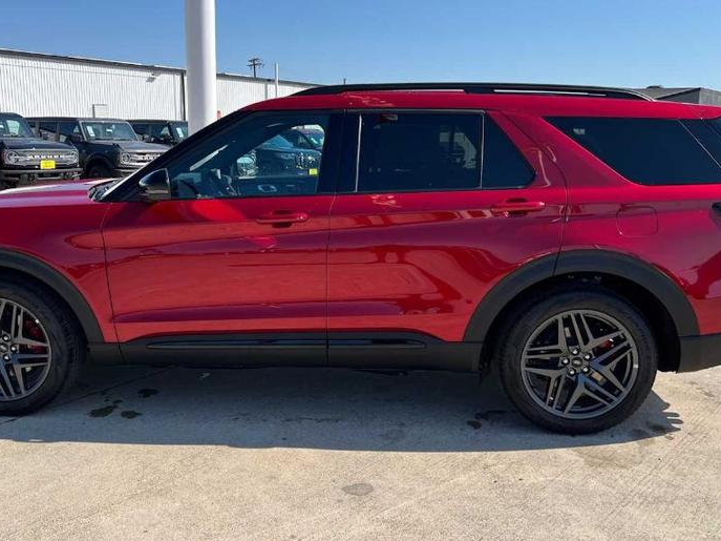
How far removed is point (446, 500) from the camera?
9.67 ft

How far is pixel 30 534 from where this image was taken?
261cm

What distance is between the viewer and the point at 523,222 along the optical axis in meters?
3.40

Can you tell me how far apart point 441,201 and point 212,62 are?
5.38m

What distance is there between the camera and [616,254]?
342 cm

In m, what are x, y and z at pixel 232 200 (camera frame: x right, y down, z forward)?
(-0.65, -0.36, 3.44)

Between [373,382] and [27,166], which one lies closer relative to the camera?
[373,382]

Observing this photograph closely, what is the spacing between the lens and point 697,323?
3500 millimetres

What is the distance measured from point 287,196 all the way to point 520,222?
3.81 feet

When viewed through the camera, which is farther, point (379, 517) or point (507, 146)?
point (507, 146)

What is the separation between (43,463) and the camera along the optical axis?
3.17 meters

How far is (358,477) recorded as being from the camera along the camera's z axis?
10.2 feet

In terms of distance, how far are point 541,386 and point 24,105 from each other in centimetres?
2924

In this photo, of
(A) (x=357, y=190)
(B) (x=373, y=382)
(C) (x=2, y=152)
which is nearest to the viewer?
(A) (x=357, y=190)

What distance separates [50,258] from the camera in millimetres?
3474

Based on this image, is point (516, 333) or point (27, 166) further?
point (27, 166)

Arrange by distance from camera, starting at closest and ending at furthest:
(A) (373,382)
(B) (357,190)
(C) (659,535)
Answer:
(C) (659,535) → (B) (357,190) → (A) (373,382)

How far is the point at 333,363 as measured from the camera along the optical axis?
11.8ft

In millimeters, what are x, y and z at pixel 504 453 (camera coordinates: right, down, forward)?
(708, 903, 3405)

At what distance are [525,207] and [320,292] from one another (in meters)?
1.10

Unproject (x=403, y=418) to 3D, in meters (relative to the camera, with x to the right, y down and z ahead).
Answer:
(0.24, 0.82, 3.79)

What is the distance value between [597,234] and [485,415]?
1.17 meters

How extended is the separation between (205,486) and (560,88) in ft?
8.94
